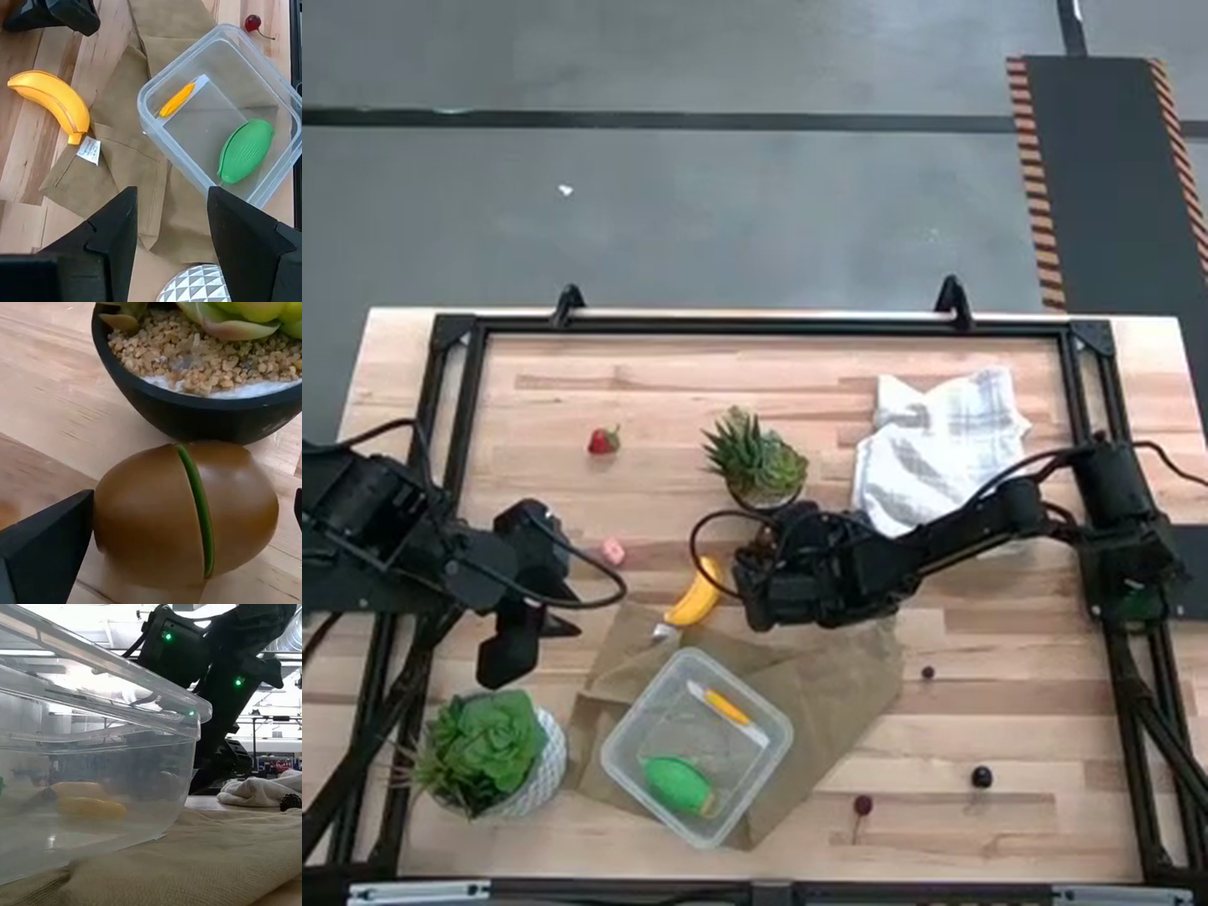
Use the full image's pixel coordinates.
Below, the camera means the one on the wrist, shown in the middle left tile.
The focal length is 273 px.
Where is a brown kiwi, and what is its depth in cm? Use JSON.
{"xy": [185, 522], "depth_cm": 7.9}
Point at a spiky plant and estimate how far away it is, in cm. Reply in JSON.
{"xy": [222, 373], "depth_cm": 8.5}
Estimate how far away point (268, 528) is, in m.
0.089
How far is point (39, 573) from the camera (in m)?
0.070
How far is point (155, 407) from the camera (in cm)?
9.3
